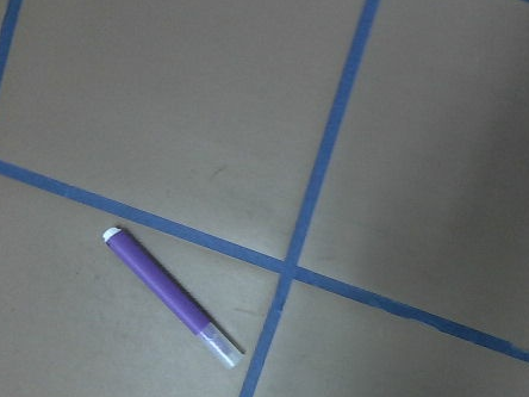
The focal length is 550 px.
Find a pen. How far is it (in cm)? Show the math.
Pixel: (120, 241)
Edges: (109, 229), (238, 361)
Size in pixels = √((238 - 109)² + (361 - 229)²) = 185 px
True size ≈ 13.4 cm
Distance from the camera = focal length × true size / size in pixels = 550 × 13.4 / 185 = 39.8 cm
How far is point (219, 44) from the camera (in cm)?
39.1
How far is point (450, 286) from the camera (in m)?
0.412
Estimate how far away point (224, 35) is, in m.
0.390
